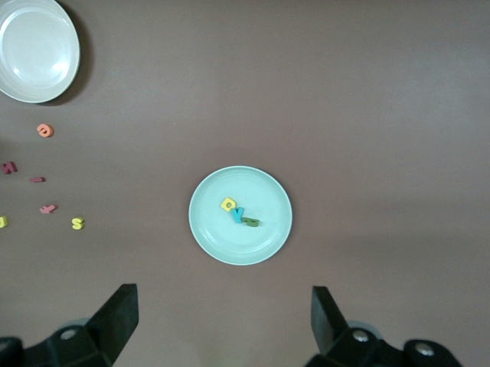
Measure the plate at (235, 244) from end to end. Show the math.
True span ≈ 19.9 cm
Edges: (189, 215), (292, 215)
Span in the image = 292 − 189 = 103 px
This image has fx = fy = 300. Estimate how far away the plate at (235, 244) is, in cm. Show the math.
Depth = focal length × true span ÷ span in the image = 300 × 19.9 ÷ 103 = 58.0 cm
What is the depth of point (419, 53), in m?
0.518
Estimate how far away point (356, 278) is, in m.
0.601
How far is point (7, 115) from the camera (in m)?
0.599
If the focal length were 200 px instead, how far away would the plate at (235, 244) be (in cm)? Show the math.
Depth = focal length × true span ÷ span in the image = 200 × 19.9 ÷ 103 = 38.6 cm
